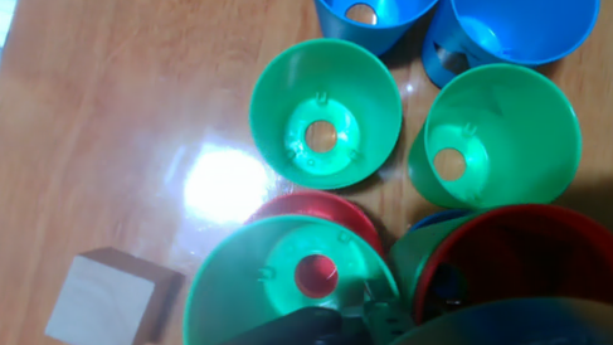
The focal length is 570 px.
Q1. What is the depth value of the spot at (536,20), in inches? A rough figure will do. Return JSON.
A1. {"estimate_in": 13}

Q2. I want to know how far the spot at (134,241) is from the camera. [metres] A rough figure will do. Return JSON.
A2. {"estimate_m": 0.37}

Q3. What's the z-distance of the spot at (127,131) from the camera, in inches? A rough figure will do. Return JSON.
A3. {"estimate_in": 15}

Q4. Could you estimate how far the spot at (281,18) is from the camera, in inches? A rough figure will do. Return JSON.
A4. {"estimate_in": 15}

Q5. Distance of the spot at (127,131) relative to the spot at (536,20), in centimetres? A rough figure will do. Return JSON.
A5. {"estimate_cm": 26}

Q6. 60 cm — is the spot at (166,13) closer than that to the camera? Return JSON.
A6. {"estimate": true}

